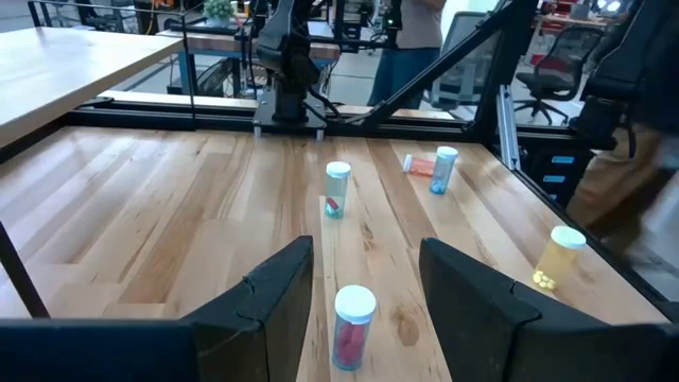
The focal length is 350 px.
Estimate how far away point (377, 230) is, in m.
0.391
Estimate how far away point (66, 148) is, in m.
0.489
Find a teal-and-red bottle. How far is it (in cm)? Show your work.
Position in the image: (337, 189)
Endpoints: (334, 218), (339, 162)
Size in pixels = sqrt((339 - 334)^2 + (218 - 162)^2) = 56 px
Physical size: about 6.6 cm
Distance = focal length * physical size / size in pixels = 350 * 6.6 / 56 = 41.2 cm
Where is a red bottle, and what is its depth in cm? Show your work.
Position in the image: (353, 327)
Endpoints: (335, 327), (369, 328)
Size in pixels = sqrt((369 - 335)^2 + (328 - 327)^2) = 34 px
Physical size: about 2.2 cm
Distance = focal length * physical size / size in pixels = 350 * 2.2 / 34 = 22.6 cm
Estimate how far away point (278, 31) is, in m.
0.515
